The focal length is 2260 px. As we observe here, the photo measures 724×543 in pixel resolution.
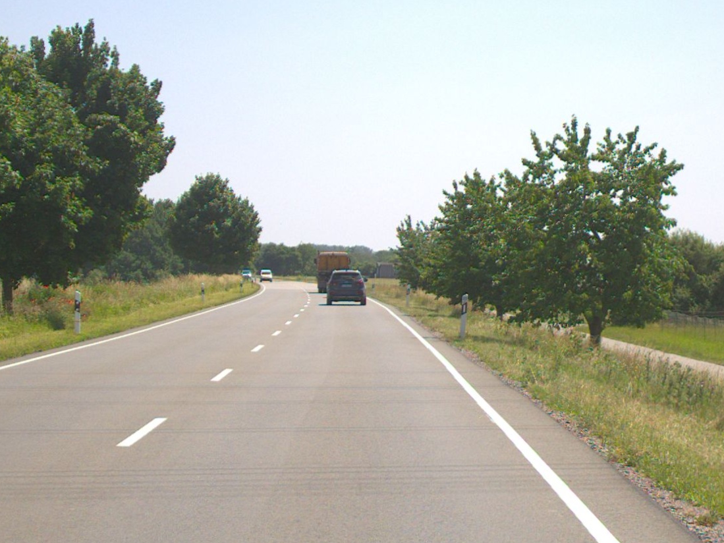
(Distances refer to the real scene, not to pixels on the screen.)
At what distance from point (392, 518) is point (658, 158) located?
39667 millimetres

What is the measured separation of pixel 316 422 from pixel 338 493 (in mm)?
7139

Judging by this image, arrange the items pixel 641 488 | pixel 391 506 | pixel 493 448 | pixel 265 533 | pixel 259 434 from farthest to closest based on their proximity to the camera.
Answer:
1. pixel 259 434
2. pixel 493 448
3. pixel 641 488
4. pixel 391 506
5. pixel 265 533

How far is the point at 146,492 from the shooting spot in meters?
15.6

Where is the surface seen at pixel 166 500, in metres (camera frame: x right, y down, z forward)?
(-1.30, 1.51, 14.98)

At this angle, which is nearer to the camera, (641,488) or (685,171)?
(641,488)

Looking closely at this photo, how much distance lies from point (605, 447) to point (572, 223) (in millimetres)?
34740

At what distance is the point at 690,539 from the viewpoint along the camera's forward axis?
12.9 m

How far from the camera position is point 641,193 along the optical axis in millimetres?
55205

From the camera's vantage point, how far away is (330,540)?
1282 centimetres

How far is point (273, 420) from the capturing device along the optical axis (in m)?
23.1

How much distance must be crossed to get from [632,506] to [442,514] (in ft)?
4.55

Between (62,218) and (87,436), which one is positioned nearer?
(87,436)

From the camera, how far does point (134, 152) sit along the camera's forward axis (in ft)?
200

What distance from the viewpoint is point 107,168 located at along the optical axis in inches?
2343

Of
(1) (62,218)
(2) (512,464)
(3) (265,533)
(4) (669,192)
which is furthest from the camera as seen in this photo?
(1) (62,218)

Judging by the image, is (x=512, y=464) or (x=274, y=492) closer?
(x=274, y=492)

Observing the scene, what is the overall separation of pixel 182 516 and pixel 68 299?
51.8 m

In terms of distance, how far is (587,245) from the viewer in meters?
52.1

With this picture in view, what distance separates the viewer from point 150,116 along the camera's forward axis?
202 feet

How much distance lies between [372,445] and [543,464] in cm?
236

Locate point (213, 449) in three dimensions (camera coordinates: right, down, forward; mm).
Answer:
(-1260, 1502, 19128)

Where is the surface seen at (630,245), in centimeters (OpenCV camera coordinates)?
(619, -59, 5189)
